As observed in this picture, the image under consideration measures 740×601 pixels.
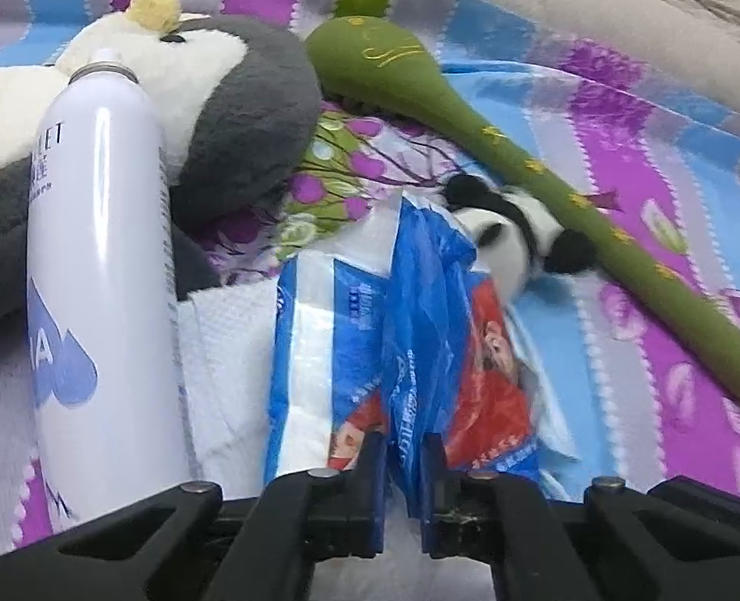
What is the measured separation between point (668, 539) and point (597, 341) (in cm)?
25.1

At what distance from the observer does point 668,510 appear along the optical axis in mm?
81

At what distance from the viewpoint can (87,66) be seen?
212 mm

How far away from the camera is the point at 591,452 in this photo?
10.46 inches

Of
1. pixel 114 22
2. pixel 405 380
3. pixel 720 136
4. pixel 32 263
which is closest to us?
pixel 405 380

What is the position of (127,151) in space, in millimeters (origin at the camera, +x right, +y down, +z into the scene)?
(-94, -57, 203)

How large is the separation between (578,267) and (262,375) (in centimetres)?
18.7

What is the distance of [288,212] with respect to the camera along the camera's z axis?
32.5 cm

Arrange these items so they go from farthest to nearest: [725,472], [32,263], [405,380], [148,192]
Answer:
[725,472]
[148,192]
[32,263]
[405,380]

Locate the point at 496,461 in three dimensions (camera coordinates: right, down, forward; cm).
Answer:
(3.6, 4.7, 15.9)

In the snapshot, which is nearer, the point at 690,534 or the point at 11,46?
the point at 690,534

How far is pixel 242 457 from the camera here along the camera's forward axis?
0.238 meters

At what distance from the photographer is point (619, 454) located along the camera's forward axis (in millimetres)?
268

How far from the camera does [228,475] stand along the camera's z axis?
23.2cm

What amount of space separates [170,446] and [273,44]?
0.216 m

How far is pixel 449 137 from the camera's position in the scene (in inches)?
15.70

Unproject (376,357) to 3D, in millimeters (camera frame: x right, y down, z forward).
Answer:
(2, 18, 178)

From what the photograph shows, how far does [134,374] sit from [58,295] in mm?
39

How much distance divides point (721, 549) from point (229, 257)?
0.895 feet

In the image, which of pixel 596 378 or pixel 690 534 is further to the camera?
pixel 596 378

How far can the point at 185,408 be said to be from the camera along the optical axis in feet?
0.645

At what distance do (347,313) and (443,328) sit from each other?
34mm

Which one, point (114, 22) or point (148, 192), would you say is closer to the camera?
point (148, 192)
